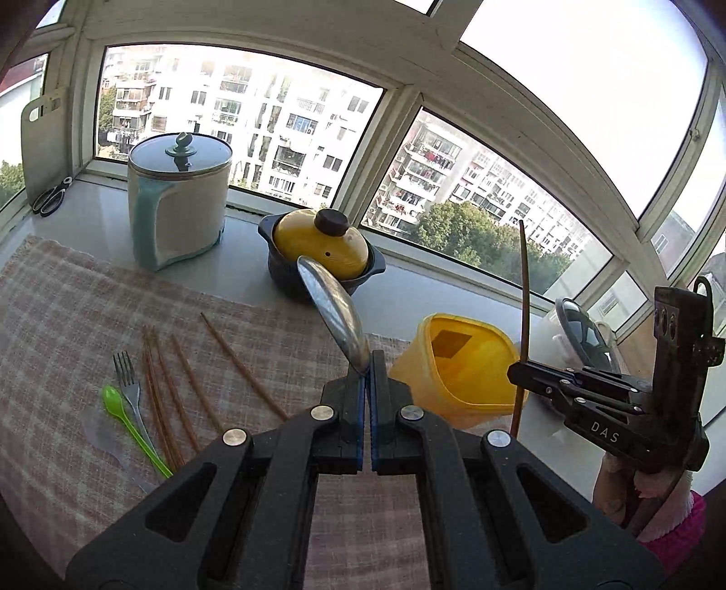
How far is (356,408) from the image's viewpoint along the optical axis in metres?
0.08

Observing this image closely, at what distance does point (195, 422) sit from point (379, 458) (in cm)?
26.3

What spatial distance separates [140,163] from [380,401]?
0.39 meters

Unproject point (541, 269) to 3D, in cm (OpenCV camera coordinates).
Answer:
(53.0, -5.3, 72.0)

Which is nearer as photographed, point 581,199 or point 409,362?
point 409,362

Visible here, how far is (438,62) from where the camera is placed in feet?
1.02

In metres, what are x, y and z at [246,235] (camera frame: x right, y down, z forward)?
(-0.211, -0.093, 0.465)

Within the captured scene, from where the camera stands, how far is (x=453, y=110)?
1.258 ft

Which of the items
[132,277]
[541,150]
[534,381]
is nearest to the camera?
[534,381]

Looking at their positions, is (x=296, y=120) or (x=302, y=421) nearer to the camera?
(x=302, y=421)

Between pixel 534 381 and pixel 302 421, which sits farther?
pixel 534 381

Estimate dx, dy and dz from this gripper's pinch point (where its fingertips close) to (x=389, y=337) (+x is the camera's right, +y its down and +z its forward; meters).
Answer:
(0.040, 0.045, 0.309)

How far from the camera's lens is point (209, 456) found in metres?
0.06

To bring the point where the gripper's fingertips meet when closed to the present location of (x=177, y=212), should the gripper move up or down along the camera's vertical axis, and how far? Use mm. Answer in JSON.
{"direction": "up", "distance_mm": 131}

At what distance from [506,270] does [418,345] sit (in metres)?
0.58

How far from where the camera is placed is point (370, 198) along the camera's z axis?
20.25 inches

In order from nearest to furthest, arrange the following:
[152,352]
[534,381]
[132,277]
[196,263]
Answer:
[534,381] → [152,352] → [132,277] → [196,263]

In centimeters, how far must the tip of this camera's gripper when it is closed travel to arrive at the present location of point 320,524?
22.6

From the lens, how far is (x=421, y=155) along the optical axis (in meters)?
0.49

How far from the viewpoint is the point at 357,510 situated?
0.760ft

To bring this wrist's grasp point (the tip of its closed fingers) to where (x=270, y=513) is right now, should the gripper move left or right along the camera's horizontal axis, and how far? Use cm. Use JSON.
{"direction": "left", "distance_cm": 1.9}

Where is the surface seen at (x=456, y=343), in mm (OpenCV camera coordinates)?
(116, 71, 334)

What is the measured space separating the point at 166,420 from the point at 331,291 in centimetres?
25.0

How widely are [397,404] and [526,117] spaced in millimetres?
511

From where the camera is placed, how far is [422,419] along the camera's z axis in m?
0.08

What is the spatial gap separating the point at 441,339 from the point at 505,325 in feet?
1.30

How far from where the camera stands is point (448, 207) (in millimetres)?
574
